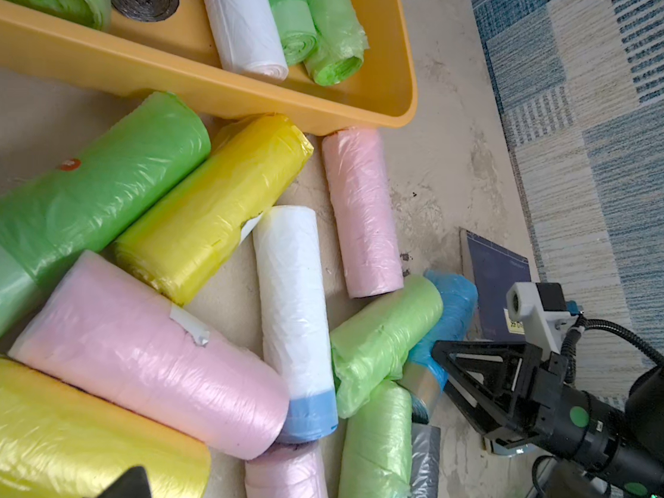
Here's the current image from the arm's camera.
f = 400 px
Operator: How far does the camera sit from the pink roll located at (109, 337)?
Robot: I'd estimate 17.5 centimeters.
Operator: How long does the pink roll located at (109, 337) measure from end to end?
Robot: About 12.6 centimeters, I think.
